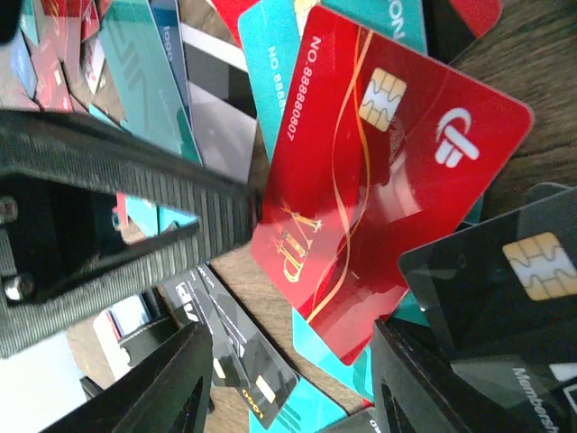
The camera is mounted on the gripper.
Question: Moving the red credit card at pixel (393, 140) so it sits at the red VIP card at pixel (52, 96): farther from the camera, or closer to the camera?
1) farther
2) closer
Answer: 1

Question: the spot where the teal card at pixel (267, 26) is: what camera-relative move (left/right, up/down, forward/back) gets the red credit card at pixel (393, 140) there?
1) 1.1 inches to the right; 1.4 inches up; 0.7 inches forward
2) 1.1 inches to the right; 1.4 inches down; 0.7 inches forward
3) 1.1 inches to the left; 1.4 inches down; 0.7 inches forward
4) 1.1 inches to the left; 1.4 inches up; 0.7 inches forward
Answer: 4

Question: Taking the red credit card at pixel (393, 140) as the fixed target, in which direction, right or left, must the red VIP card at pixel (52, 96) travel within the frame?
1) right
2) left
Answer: 1

